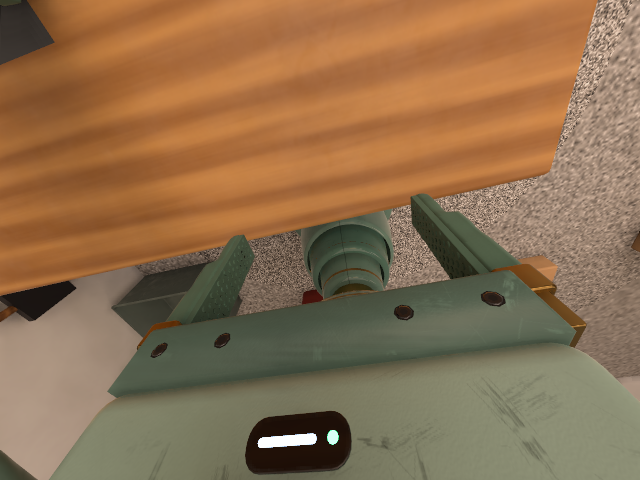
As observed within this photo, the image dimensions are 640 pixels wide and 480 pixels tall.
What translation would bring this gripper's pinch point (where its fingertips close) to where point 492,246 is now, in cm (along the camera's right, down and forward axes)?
(6.1, 1.0, -6.7)

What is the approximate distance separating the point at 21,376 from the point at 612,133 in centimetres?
277.9

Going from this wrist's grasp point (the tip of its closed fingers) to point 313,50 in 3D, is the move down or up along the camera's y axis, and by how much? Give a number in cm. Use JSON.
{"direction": "up", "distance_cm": 19.3}

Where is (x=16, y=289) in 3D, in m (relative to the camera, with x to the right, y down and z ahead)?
(-0.581, 0.095, 0.433)

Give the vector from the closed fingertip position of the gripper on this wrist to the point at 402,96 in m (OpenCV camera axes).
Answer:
(0.091, -0.158, 0.108)

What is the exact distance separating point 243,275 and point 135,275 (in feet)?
5.857

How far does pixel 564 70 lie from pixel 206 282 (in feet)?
1.332

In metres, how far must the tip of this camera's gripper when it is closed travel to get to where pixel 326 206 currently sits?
0.187

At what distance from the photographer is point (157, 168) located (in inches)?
12.11

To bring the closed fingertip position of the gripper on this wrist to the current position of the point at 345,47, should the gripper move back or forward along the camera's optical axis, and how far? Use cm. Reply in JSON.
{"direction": "forward", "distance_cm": 8.6}

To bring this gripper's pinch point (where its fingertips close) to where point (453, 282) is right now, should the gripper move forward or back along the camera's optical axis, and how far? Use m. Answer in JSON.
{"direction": "back", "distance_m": 0.092}

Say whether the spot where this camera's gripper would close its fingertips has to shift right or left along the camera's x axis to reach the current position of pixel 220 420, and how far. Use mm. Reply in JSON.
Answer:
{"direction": "left", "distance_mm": 24}

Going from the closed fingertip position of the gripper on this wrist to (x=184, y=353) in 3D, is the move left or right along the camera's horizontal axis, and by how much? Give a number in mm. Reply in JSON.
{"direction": "left", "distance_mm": 42}

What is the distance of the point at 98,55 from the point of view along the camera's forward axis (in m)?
0.244

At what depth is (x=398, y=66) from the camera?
24.6 centimetres

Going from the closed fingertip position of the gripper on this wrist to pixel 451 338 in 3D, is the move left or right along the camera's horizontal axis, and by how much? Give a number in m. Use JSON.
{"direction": "right", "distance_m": 0.024}

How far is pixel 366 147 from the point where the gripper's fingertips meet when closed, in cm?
18.6

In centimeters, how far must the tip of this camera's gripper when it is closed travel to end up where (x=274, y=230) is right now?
21.8

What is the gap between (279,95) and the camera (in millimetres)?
261

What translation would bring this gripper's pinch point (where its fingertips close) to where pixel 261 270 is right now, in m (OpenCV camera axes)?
(-0.392, 0.210, 1.348)
